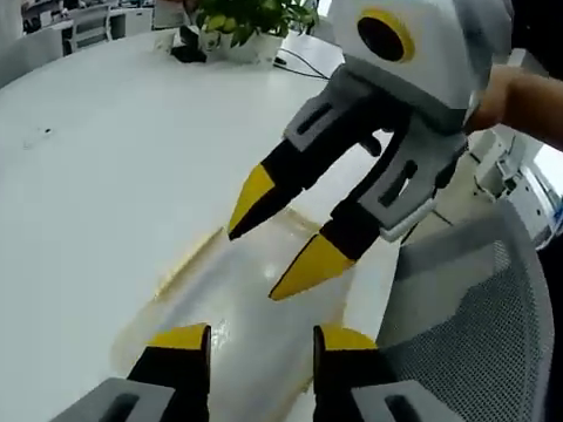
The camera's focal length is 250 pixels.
Does point (466, 258) appear closer to the camera than point (249, 205) in this picture?
(a) No (b) Yes
Answer: a
Does point (406, 47) appear closer to the camera than point (229, 299) in this picture?
(a) Yes (b) No
Answer: a
Does point (102, 353) appear closer to the camera than point (112, 104) in this picture?
(a) No (b) Yes
Answer: b
Can you tell how far point (170, 19) is from the camera?
(a) 21.4 inches (b) 41.1 inches (c) 11.2 inches
Answer: b
